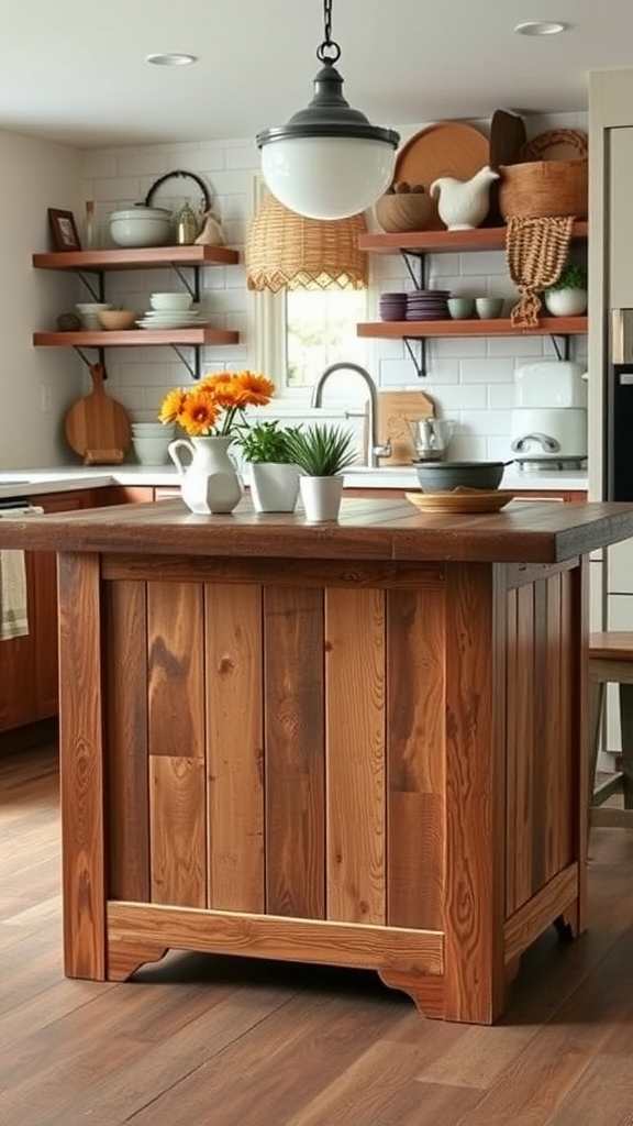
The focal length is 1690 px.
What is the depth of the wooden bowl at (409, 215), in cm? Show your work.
Opposite edges: (375, 213), (435, 210)
Real size ~ 22.1 cm
Size in the image = sqrt((435 - 375)**2 + (213 - 210)**2) = 60 px
Distance from the camera = focal length * real size / size in the image = 1690 * 22.1 / 60 = 622.5 cm
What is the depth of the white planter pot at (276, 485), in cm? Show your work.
Opposite edges: (272, 463), (272, 514)
Real size ~ 10.8 cm
Size in the image = 514 - 463 = 51 px
Distance from the camera = focal length * real size / size in the image = 1690 * 10.8 / 51 = 357.9 cm
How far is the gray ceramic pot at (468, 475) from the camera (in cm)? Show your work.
Opposite edges: (417, 478), (504, 475)
Real size ~ 18.7 cm
Size in the image = sqrt((504 - 417)**2 + (478 - 475)**2) = 87 px
Distance from the camera = focal length * real size / size in the image = 1690 * 18.7 / 87 = 363.3 cm
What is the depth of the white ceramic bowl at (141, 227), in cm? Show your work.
Opposite edges: (109, 227), (173, 226)
Real size ~ 25.5 cm
Size in the image = sqrt((173 - 109)**2 + (227 - 226)**2) = 64 px
Distance from the camera = focal length * real size / size in the image = 1690 * 25.5 / 64 = 673.4 cm
